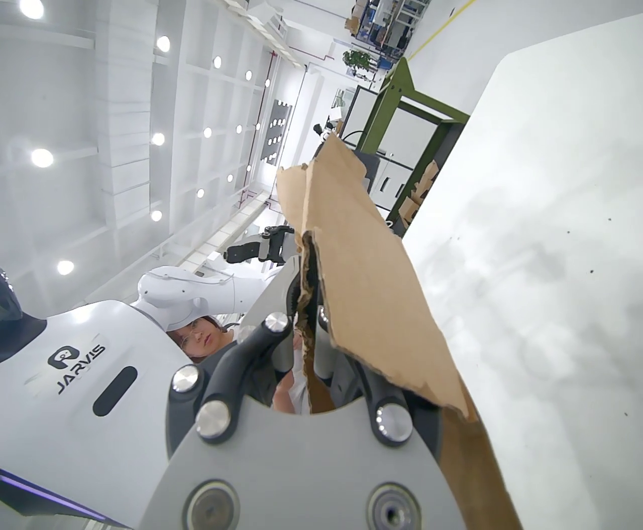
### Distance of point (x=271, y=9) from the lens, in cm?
406.1cm

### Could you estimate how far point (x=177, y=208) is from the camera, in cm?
489.8cm

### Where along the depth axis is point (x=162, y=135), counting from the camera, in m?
4.071m

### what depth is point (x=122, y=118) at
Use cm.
336.5cm

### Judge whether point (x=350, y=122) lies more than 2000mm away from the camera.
no

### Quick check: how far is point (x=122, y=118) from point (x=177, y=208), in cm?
185.9cm

